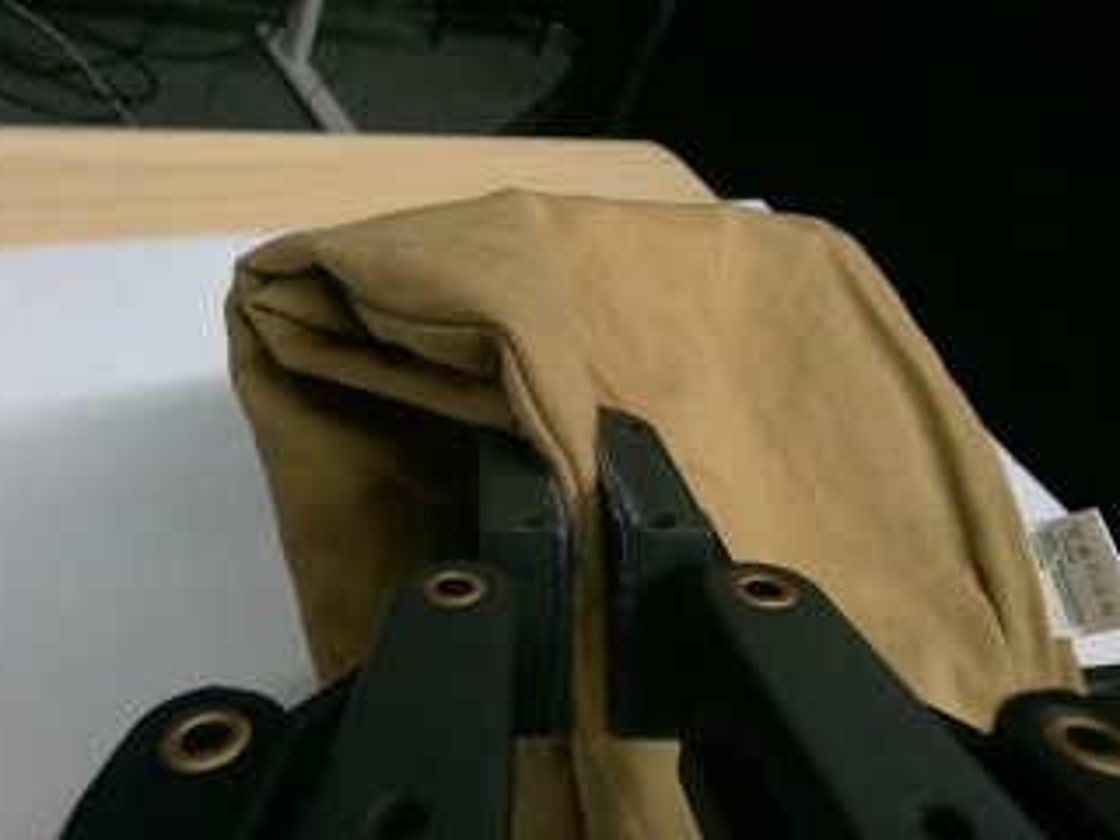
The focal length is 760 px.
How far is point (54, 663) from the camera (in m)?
0.194
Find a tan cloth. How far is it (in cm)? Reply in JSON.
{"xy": [505, 309], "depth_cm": 9.4}
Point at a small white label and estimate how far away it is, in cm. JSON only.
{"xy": [1083, 575], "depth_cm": 16.4}
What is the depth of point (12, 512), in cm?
21.2
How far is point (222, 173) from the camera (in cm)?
37.1
